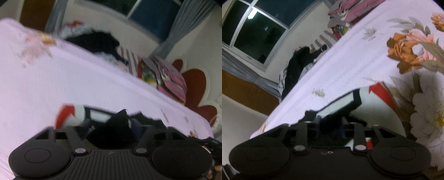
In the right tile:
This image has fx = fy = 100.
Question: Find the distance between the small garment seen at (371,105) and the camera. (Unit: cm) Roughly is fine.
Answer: 16 centimetres.

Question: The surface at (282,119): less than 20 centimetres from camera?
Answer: No

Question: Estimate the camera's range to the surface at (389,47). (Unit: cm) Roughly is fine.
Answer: Close to 18 centimetres.

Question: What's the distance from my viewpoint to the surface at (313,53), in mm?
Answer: Looks like 1086 millimetres.

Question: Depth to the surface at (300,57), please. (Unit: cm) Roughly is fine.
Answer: It's roughly 110 centimetres from the lens.

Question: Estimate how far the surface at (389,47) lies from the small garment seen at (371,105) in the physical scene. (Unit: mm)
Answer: Close to 139 millimetres.

